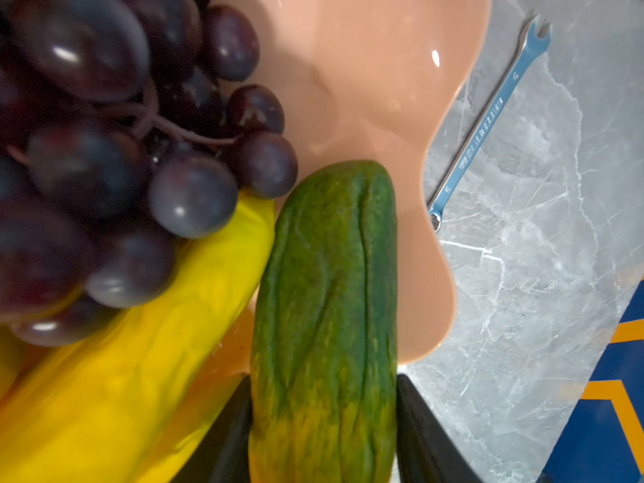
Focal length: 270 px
In this picture, how far from the camera is the spot at (599, 414)?
Somewhere near 338 millimetres.
how far away is the spot at (18, 390) from the camera in this shot
Around 71 millimetres.
Between the spot at (586, 327) and the spot at (519, 196), what's closest to the camera?
That's the spot at (519, 196).
